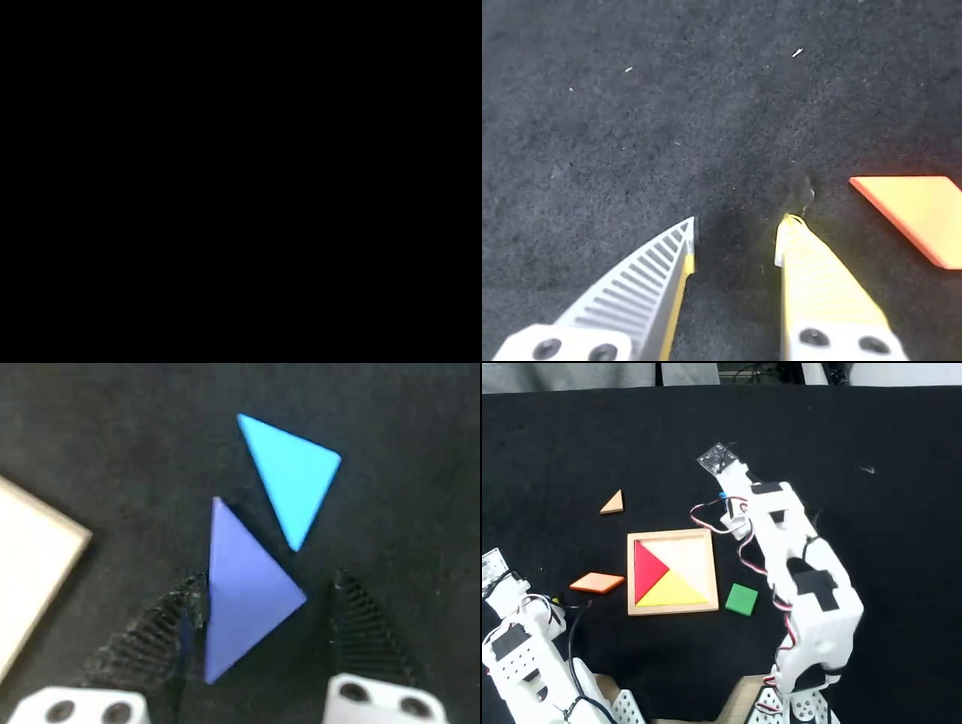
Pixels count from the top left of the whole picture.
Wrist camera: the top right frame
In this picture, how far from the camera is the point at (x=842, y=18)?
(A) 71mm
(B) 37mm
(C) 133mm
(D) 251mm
(C)
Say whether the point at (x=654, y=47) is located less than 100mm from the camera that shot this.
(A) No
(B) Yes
(A)
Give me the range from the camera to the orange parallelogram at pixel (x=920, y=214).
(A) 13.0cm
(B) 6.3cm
(A)
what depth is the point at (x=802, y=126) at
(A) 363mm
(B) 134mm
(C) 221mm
(B)
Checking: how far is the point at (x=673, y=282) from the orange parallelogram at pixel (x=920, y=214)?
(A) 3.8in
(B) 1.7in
(A)
